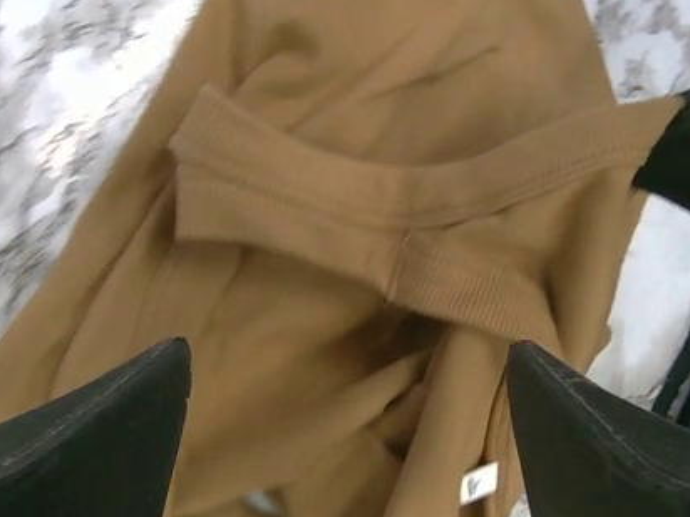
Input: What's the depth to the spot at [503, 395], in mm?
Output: 242 millimeters
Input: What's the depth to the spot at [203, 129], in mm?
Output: 219 millimeters
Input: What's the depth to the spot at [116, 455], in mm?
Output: 108 millimeters
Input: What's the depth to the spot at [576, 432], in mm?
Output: 97 millimeters
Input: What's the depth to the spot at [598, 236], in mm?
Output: 213 millimeters
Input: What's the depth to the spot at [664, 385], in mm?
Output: 361 millimeters
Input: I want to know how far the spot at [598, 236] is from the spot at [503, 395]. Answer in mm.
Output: 70 millimeters
